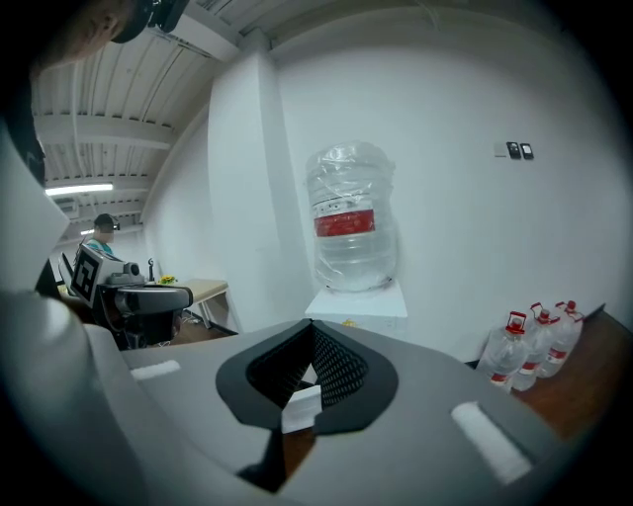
Question: Depth of the spot at pixel (204, 189) from the viewer, in metres? Roughly is fine.
Answer: 1.27

Question: Roughly how far is the spot at pixel (330, 272) from the spot at pixel (265, 229) in the actual scene, in metres? Roughly is fine.
Answer: 0.43

Question: Along the viewing direction, how far away is the spot at pixel (296, 162), in metres? Roughly is fine.
Answer: 0.87

Question: For this image, determine the depth of the spot at pixel (330, 272). (Unit: metres) Roughly is fine.
Answer: 0.47

Question: please estimate depth for the spot at pixel (265, 229)
(Unit: metres) Roughly is fine.
Answer: 0.73

